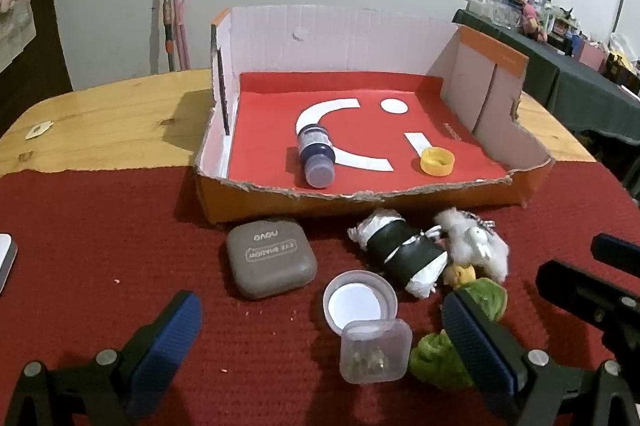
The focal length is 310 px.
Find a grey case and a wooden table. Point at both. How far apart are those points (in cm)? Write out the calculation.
Grey case: at (271, 260), depth ≈ 16.9 cm
Wooden table: at (111, 120), depth ≈ 31.2 cm
Difference in the image plane ≈ 27.5 cm
Depth difference = 31.2 - 16.9 = 14.3 cm
Total distance = sqrt(difference in the image plane^2 + depth difference^2) = sqrt(27.5^2 + 14.3^2) = 31.0 cm
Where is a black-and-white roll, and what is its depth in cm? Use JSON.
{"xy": [402, 255], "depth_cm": 17.5}
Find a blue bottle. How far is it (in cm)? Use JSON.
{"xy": [316, 155], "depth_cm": 22.1}
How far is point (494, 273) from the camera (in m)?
0.169
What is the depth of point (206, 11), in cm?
100.5
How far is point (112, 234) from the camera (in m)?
0.192
